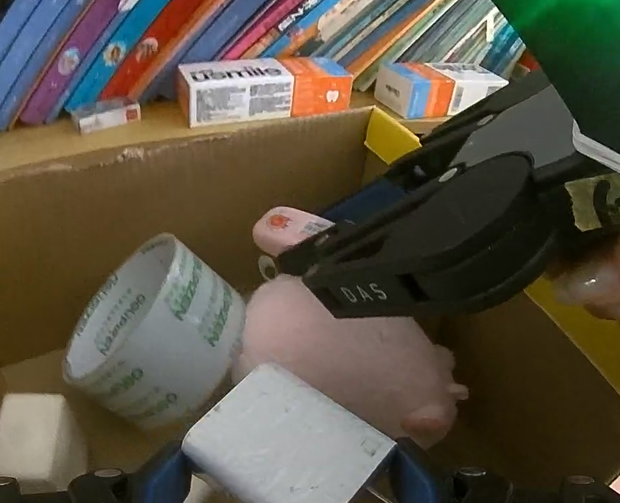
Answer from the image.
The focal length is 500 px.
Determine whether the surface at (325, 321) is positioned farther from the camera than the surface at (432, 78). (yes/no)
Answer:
No.
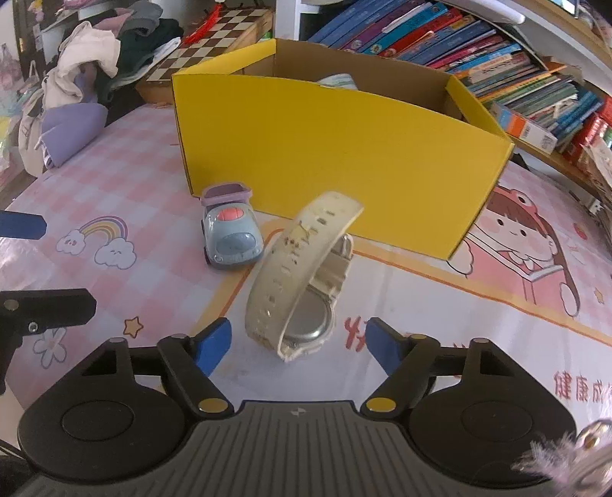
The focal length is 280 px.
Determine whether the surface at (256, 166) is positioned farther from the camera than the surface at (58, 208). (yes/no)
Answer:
No.
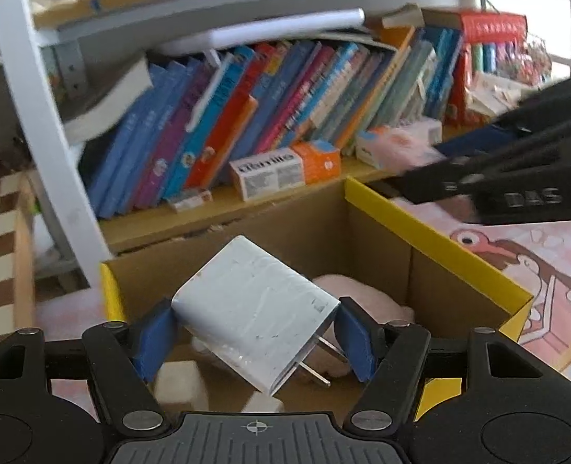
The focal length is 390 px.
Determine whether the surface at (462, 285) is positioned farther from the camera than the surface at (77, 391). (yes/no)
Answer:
No.
